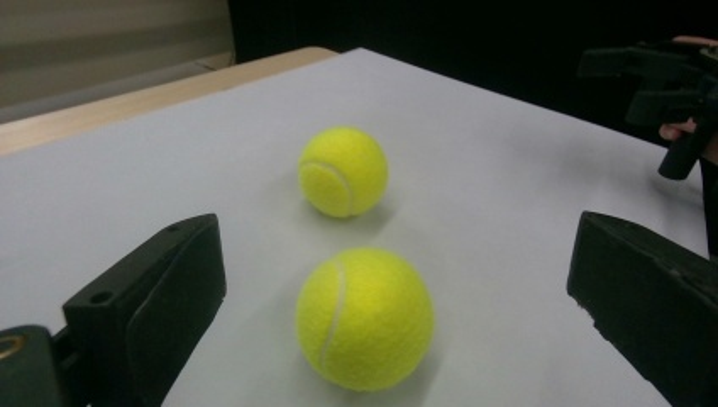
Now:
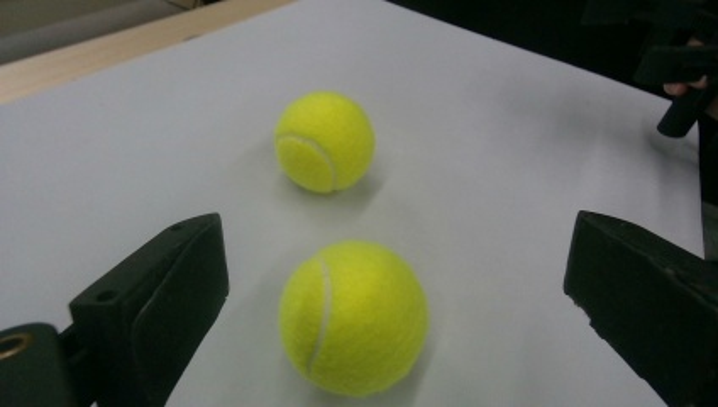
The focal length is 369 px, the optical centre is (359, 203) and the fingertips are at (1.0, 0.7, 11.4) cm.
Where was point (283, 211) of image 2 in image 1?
[302, 232]
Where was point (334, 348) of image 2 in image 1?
[346, 334]
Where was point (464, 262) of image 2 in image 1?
[471, 282]
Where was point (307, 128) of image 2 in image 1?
[328, 155]
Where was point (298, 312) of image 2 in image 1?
[314, 303]
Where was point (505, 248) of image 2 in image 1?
[509, 270]
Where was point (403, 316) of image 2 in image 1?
[410, 309]
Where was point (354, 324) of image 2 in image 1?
[364, 312]
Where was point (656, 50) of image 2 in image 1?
[642, 94]
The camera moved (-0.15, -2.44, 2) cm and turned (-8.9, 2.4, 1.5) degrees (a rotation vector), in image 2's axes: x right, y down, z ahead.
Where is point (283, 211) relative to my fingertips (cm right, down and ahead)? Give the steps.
Match in image 1: (302, 232)
Lens distortion: small
Corrected for the turn = (302, 232) rotated by (8.9, -2.4, -1.5) degrees = (286, 176)
Parallax in y = 176 − 211 = -35 px
Pixels from centre = 176 − 203 = -27 px
Depth = (focal length × move down − pixels from centre × move ahead) / parallax = (369 × (-2.44) − (-27) × 2) / (-35) = (-900.36 − (-54)) / (-35) = -846.36 / (-35) = 24.2 cm
Right of the camera = (x − centre x) × depth / focal length = (283 − 359) × 24.2 / 369 = -5.0 cm
Down from the camera = (y − centre y) × depth / focal length = (211 − 203) × 24.2 / 369 = 0.5 cm
From the fingertips = (right, down, depth) − fingertips = (-5.0, 0.5, 24.2) − (1.0, 0.7, 11.4) = (-6.0, -0.2, 12.8) cm
Is that point where the fingertips would close? no
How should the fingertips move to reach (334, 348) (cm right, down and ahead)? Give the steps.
Match in image 1: (346, 334)
Lens distortion: small
Corrected for the turn = (346, 334) rotated by (8.9, -2.4, -1.5) degrees = (334, 273)
Parallax in y = 273 − 348 = -75 px
Pixels from centre = 273 − 203 = 70 px
Depth = (focal length × move down − pixels from centre × move ahead) / parallax = (369 × (-2.44) − 70 × 2) / (-75) = (-900.36 − 140) / (-75) = -1040.36 / (-75) = 13.9 cm
Right of the camera = (x − centre x) × depth / focal length = (334 − 359) × 13.9 / 369 = -0.9 cm
Down from the camera = (y − centre y) × depth / focal length = (348 − 203) × 13.9 / 369 = 5.5 cm
From the fingertips = (right, down, depth) − fingertips = (-0.9, 5.5, 13.9) − (1.0, 0.7, 11.4) = (-1.9, 4.8, 2.5) cm
Is that point where the fingertips would close? no
